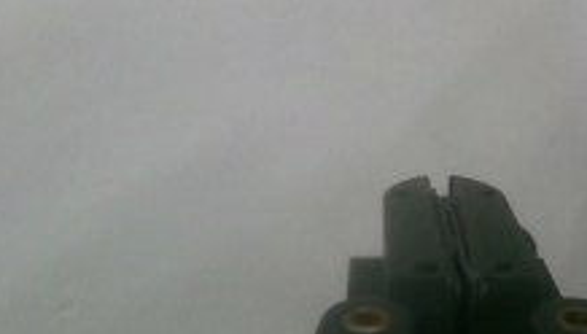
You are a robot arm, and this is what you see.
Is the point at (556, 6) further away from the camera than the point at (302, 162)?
yes
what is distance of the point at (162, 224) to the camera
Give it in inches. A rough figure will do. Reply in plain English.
The depth of the point at (162, 224) is 7 in.
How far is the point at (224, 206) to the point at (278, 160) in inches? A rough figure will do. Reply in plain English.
distance from the point at (224, 206) to the point at (278, 160) is roughly 1 in
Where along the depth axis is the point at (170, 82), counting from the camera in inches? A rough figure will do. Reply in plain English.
The point at (170, 82) is at a depth of 9 in.
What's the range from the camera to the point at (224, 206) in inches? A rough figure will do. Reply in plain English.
The point at (224, 206) is at a depth of 8 in.
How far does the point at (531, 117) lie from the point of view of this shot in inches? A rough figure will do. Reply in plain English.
The depth of the point at (531, 117) is 10 in.
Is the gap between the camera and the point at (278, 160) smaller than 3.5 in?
no
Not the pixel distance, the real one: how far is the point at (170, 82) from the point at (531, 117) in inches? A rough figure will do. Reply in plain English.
Measured point to point, the point at (170, 82) and the point at (531, 117) are 6 in apart.
